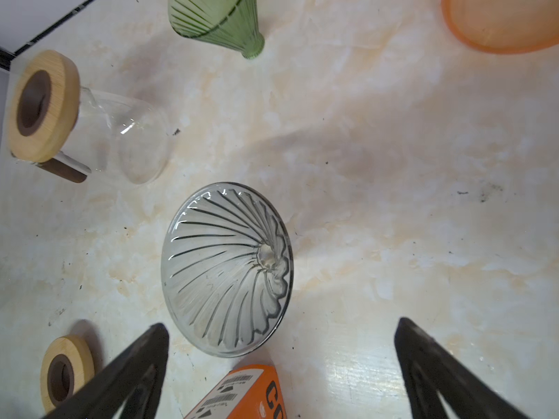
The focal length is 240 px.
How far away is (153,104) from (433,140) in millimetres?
352

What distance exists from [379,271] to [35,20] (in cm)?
82.1

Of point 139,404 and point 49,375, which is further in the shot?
point 49,375

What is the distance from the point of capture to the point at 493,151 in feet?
0.574

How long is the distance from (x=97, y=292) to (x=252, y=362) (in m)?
0.260

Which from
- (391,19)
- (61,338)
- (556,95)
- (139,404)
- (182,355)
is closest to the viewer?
(139,404)

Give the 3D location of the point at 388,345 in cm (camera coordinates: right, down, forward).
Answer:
(8.8, 10.3, 19.4)

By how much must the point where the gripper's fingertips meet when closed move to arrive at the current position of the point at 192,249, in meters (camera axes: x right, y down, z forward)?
(-0.070, -0.016, 0.097)

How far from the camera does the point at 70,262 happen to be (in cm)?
38.0

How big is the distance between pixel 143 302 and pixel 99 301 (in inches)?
3.58

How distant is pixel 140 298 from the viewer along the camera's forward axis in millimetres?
310

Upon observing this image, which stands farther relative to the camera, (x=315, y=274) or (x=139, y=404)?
(x=315, y=274)

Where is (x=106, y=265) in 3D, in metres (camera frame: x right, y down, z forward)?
(-0.249, 0.075, 0.343)

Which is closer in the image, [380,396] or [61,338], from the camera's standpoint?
[380,396]

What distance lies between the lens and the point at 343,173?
0.219 metres

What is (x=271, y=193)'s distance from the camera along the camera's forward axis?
0.809 ft

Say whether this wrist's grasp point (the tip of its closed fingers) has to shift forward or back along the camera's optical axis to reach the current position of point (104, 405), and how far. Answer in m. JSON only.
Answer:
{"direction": "back", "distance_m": 0.031}

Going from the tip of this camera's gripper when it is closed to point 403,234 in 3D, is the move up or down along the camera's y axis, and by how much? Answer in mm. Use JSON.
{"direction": "up", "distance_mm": 27}

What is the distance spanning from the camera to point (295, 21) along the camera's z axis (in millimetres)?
252

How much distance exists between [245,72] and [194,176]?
134mm

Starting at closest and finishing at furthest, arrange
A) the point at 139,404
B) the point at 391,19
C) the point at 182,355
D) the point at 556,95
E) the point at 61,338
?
the point at 139,404 < the point at 556,95 < the point at 391,19 < the point at 182,355 < the point at 61,338

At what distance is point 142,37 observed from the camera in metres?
0.357

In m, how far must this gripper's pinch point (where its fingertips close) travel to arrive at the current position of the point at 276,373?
0.167

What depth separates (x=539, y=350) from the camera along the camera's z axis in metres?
0.159

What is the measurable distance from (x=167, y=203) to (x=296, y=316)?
0.207 m

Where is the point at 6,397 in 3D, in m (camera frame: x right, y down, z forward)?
(-0.469, 0.303, 0.418)

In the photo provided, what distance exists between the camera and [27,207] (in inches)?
17.76
